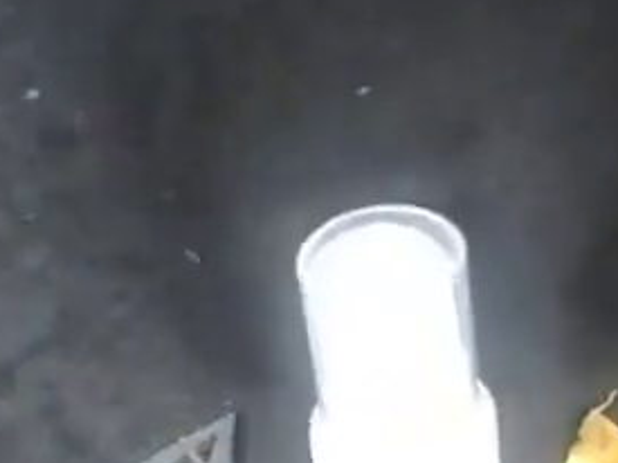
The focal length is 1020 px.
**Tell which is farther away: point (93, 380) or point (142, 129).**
point (93, 380)

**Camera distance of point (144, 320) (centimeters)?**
11.8 centimetres

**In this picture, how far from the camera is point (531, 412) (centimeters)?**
13.6 centimetres

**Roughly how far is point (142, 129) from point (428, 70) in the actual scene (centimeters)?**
2.9 centimetres

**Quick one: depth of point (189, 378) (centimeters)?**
12.5 centimetres

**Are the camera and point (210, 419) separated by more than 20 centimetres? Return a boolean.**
false

